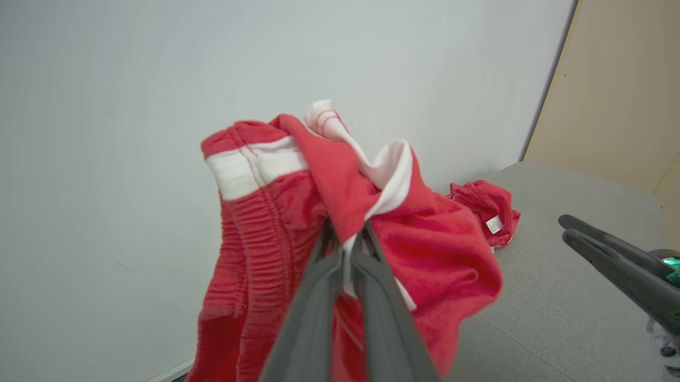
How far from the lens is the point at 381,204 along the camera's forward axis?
10.6 cm

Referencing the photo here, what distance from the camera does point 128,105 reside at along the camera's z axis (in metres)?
0.366

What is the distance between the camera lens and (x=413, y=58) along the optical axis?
0.681 m

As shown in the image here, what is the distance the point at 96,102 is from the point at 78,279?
280 millimetres

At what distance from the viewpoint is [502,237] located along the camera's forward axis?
0.508m

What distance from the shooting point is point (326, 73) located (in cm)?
54.4

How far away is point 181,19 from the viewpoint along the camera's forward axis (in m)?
0.368

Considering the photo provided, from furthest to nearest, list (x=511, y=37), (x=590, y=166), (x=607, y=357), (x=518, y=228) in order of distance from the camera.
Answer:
(x=590, y=166) → (x=511, y=37) → (x=518, y=228) → (x=607, y=357)

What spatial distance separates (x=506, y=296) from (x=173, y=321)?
64.4cm

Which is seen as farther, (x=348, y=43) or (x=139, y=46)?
(x=348, y=43)

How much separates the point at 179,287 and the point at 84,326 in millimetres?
154

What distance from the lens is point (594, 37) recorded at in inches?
39.95

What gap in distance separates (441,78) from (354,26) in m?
0.362

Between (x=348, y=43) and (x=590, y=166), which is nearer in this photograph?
(x=348, y=43)

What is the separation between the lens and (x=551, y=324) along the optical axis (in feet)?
1.299

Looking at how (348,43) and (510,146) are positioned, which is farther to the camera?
(510,146)

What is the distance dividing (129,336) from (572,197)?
1176 mm

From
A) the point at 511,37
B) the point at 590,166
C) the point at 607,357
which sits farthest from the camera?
the point at 590,166

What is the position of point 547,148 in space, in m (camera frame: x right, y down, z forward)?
(1.072, -0.278, 1.296)

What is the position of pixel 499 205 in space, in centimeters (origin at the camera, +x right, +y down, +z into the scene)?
(32.5, 0.6, 51.9)

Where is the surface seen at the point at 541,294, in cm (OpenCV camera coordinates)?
(35.4, 16.1, 44.1)

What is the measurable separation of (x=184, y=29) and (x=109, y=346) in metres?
0.569

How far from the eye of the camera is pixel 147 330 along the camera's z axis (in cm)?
49.6
